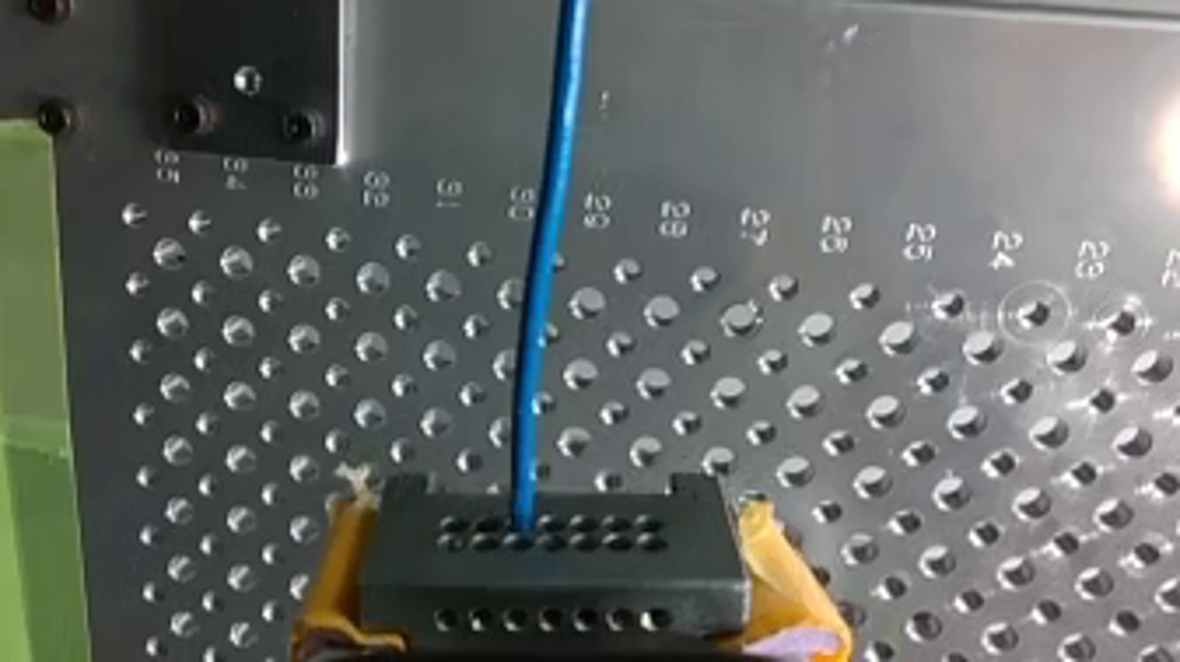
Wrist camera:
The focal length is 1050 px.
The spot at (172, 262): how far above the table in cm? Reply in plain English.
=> It's 0.0 cm up.
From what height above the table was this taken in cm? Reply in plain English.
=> The camera is at 27.3 cm.
